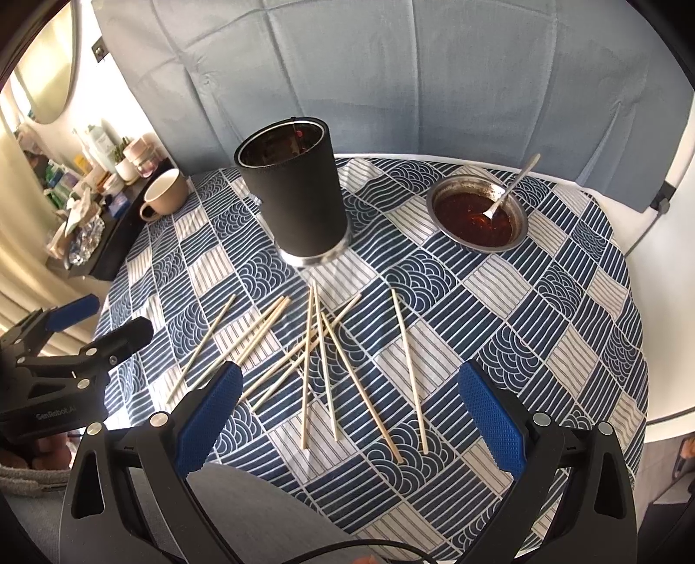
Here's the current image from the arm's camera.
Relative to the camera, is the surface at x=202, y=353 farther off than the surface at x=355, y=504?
yep
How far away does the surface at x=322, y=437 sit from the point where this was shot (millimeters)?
about 250 mm
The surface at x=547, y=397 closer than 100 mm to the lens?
nope
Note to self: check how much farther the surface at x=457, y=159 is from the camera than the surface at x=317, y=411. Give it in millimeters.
about 145 mm
